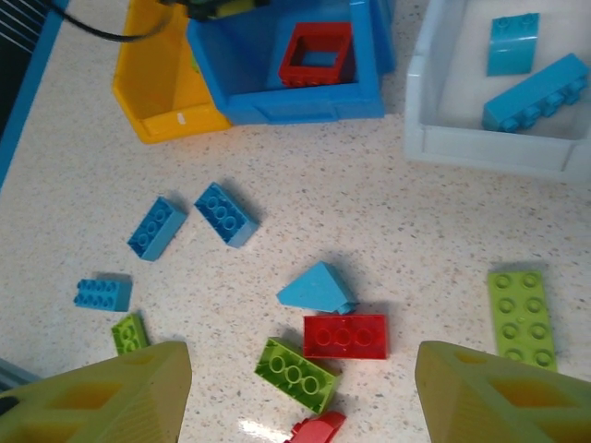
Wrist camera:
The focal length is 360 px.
how about the white bin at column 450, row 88, up or down from the gripper axis in the gripper cam?
(1) up
(2) down
1
For alignment with the green brick at column 518, row 297, would you move the gripper left or right?
(1) left
(2) right
2
Can you confirm the light blue brick at column 220, row 209 lies to the right of the end effector?
(1) No
(2) Yes
1
What side-to-side motion aligns the claw with the white bin?
(1) right by 0.13 m
(2) left by 0.13 m
1
